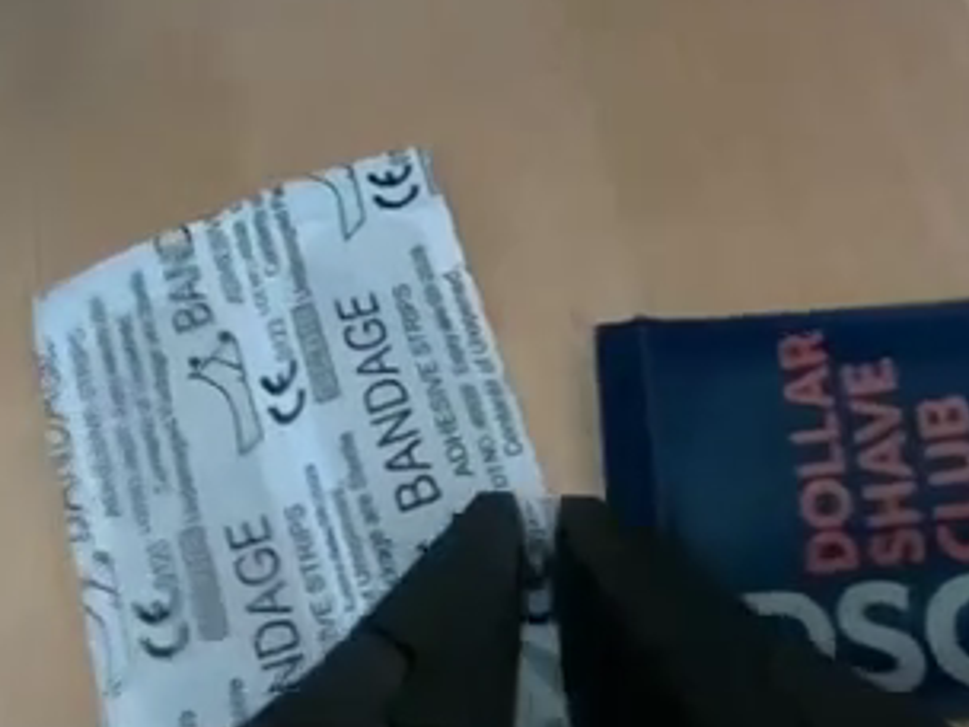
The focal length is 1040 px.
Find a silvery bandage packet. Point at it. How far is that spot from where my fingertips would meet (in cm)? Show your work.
Where the fingertips would meet: pixel (531, 538), depth ≈ 11.0 cm
Silvery bandage packet: pixel (282, 409), depth ≈ 12.5 cm
Ahead = object depth − fingertip depth = 12.5 − 11.0 = 1.5 cm
Right of the fingertips ≈ -2.9 cm
Down from the fingertips ≈ -1.3 cm
Distance = √(ahead² + right² + down²) = √(1.5² + (-2.9)² + (-1.3)²) = 3.5 cm
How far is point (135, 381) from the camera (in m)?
0.131
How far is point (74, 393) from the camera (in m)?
0.133
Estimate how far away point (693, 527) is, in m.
0.099
